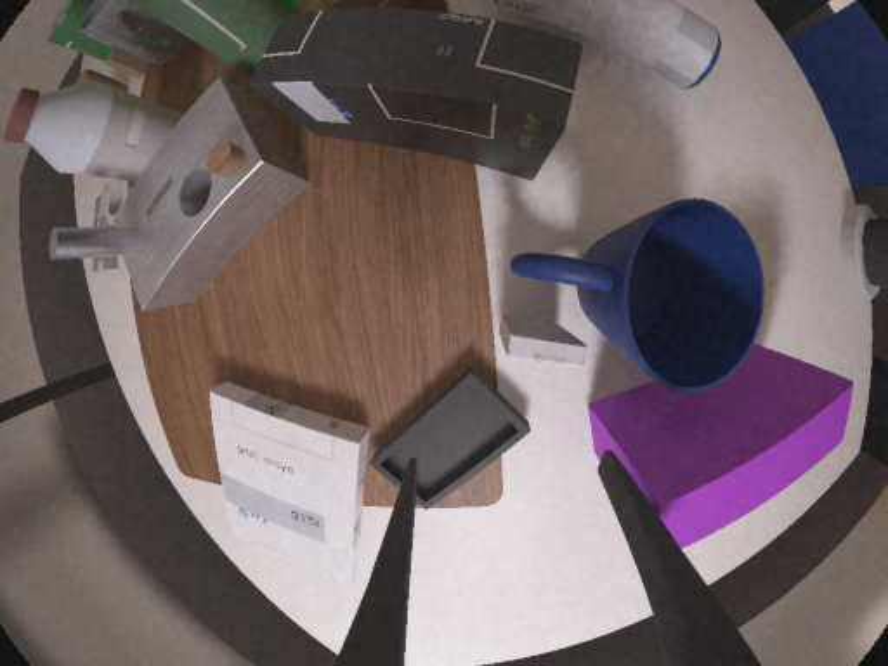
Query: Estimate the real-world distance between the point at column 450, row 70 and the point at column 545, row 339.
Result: 0.11 meters.
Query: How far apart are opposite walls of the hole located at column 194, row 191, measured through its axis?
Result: 0.03 meters.
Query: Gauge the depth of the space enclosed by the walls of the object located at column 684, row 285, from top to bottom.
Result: 0.07 meters.
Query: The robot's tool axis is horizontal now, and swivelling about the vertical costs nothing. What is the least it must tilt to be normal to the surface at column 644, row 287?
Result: 90 deg.
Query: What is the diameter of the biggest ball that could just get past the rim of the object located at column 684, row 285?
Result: 0.07 meters.
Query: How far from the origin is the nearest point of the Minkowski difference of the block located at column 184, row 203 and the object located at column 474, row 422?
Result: 0.14 meters.
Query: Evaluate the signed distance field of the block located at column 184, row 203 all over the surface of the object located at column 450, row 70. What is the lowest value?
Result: 0.02 meters.
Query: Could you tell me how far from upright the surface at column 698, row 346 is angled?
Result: 5 deg.
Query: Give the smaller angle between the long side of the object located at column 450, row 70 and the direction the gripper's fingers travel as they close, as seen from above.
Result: 16 deg.
